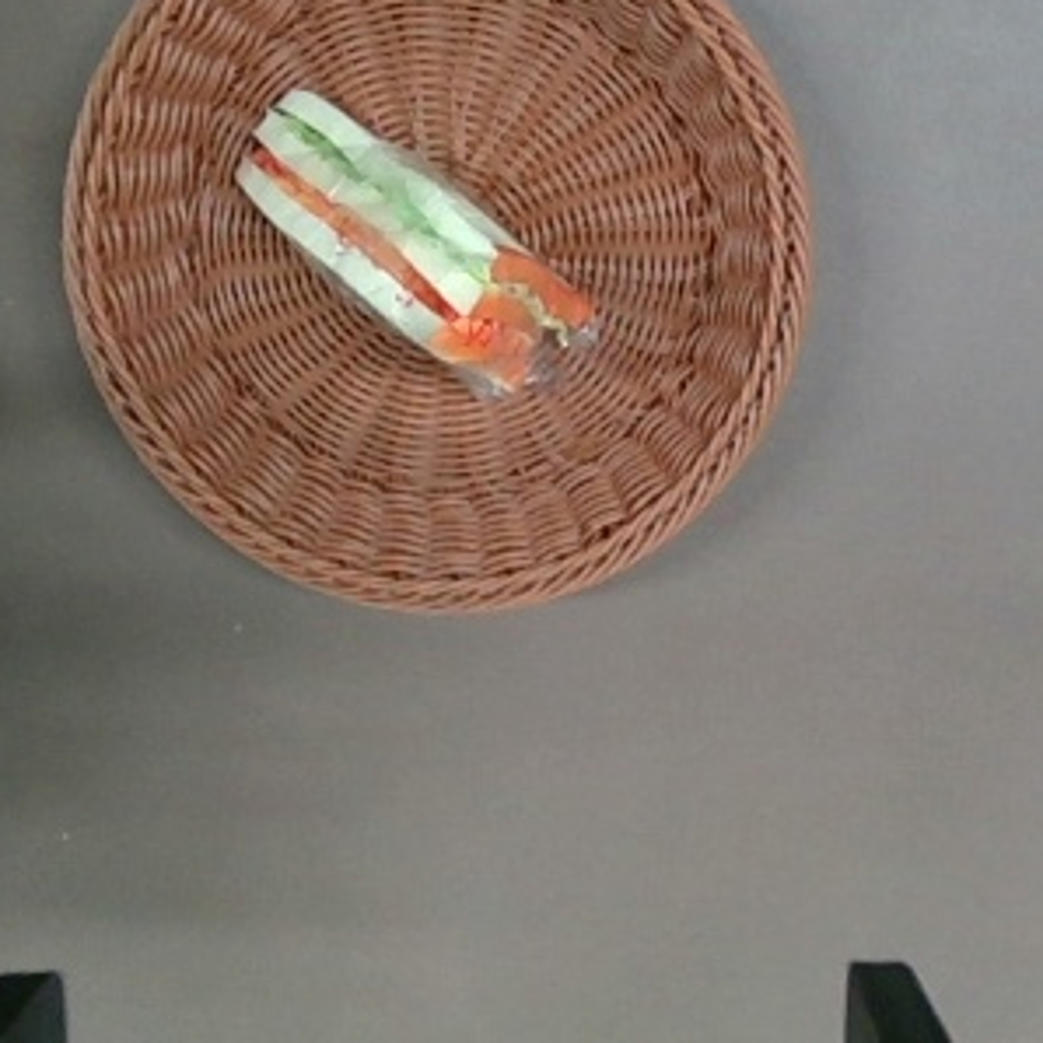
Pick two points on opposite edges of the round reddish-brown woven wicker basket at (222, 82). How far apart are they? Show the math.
Physical size ~ 29.1 cm
Edge pixels: (64, 236), (806, 236)
Size in pixels = 806 - 64 = 742 px
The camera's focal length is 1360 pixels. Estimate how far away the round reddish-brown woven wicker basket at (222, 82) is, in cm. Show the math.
Distance from the camera = focal length * physical size / size in pixels = 1360 * 29.1 / 742 = 53.3 cm
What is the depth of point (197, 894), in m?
0.644
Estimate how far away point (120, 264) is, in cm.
54.3
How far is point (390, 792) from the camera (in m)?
0.636
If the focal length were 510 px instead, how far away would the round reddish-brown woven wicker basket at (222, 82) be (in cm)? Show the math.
Distance from the camera = focal length * physical size / size in pixels = 510 * 29.1 / 742 = 20.0 cm
